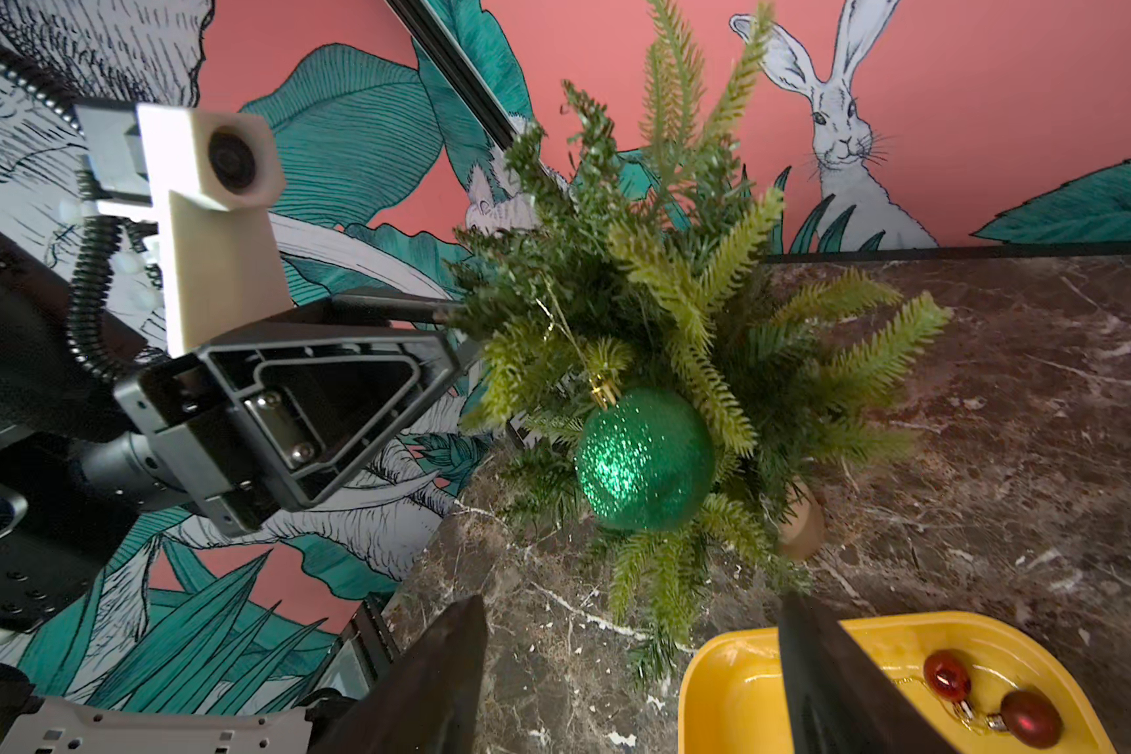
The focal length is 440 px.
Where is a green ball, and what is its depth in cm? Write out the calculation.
Pixel: (645, 448)
Opposite edges: (576, 459), (714, 459)
Apparent size = 714 − 576 = 138 px
True size ≈ 5.3 cm
Depth = focal length × true size / apparent size = 440 × 5.3 / 138 = 16.9 cm
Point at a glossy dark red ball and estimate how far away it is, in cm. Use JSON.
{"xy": [948, 678], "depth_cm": 29.9}
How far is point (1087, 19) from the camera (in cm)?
32.3
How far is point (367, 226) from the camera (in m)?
0.660
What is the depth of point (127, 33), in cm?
47.9
